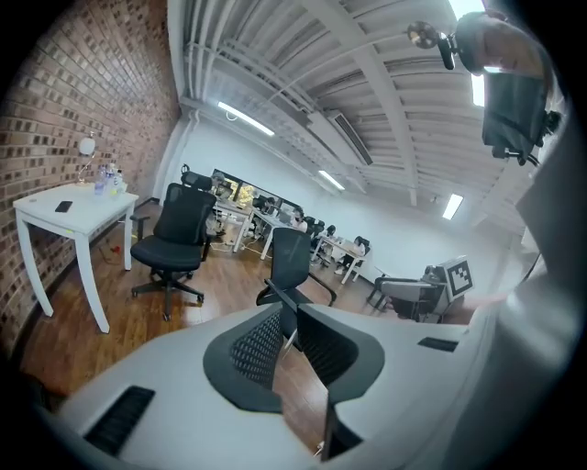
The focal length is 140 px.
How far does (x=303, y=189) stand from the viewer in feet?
17.144

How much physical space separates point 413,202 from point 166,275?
523.2cm

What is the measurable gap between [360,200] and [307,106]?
3.742 metres

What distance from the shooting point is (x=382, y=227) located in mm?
3803

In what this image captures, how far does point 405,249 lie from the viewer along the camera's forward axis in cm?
317.6

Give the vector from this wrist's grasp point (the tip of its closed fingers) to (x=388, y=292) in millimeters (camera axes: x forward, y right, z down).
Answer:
(104, 180, 63)

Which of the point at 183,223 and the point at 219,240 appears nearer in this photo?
the point at 183,223

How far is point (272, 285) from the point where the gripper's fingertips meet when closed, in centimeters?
79.4

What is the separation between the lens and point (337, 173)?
14.502 feet

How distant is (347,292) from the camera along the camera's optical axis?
2741 millimetres

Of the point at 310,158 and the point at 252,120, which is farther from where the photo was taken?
the point at 310,158

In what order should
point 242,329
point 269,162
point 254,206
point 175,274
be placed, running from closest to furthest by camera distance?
1. point 242,329
2. point 175,274
3. point 254,206
4. point 269,162

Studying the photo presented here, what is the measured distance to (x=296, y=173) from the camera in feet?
15.826

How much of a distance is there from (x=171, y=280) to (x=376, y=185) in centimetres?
561.1

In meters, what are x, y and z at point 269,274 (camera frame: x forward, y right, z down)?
(2.231, -0.319, 0.726)

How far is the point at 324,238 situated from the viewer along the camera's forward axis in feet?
12.473

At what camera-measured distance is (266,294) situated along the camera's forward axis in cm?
92.7

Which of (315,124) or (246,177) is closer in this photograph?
(315,124)

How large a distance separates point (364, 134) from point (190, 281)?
364.8 centimetres

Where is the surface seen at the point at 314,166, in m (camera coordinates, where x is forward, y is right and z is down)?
(4.614, 0.920, -2.280)

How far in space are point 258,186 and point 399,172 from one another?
4.044 m

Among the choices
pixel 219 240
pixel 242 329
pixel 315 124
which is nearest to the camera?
pixel 242 329

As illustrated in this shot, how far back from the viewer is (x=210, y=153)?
310.4cm

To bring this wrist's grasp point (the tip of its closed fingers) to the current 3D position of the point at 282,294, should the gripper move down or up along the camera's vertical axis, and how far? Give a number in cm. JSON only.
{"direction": "down", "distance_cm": 32.8}

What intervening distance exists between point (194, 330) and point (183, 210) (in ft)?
4.842

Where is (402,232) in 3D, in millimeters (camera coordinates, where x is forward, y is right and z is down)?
(3347, 3306, 62)

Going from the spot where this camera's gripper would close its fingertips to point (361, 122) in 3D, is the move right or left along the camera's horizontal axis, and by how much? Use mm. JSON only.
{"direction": "right", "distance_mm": 1265}
